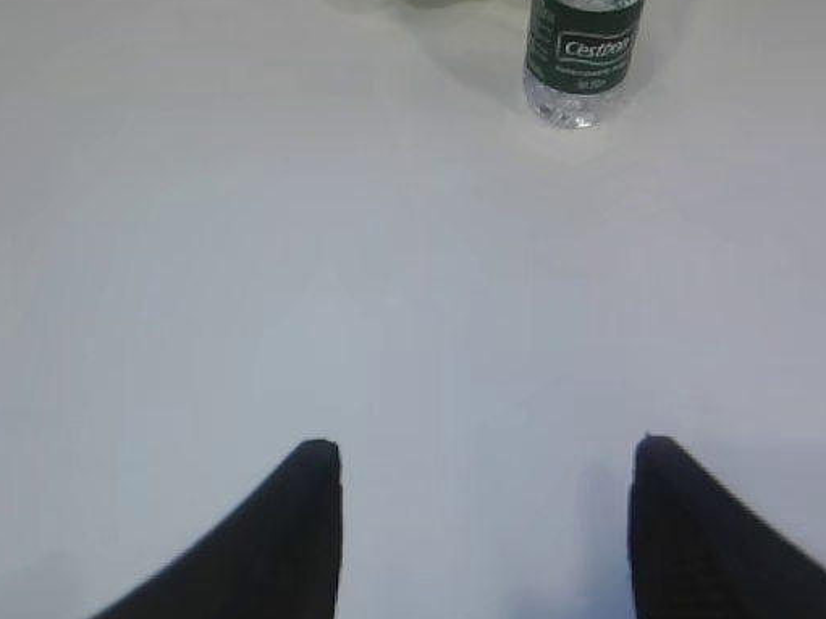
(1) How far away along the pointing direction is the bottle @ x=589, y=31 from the gripper fingertips, in inches? A rough figure will do. Write numbers in words.
Solution: Thirteen inches.
(2) The bottle @ x=589, y=31 is to the right of the end effector, true?
Solution: Yes.
